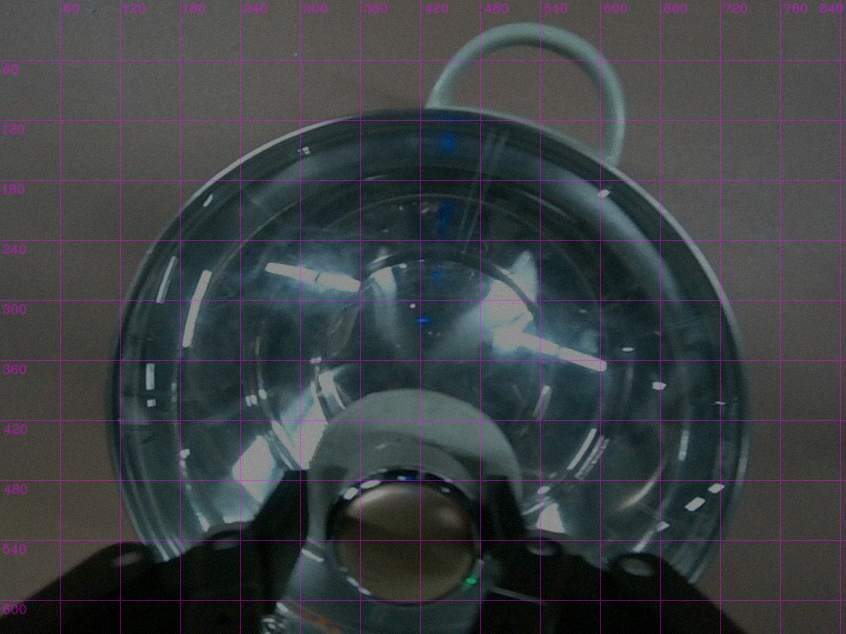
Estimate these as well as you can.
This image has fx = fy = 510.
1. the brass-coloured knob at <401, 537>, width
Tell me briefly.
In reality, the brass-coloured knob at <401, 537> is 1.5 inches wide.
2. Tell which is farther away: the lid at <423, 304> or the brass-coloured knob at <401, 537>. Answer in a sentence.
From the camera's viewpoint, the farther of the lid at <423, 304> and the brass-coloured knob at <401, 537> is the lid.
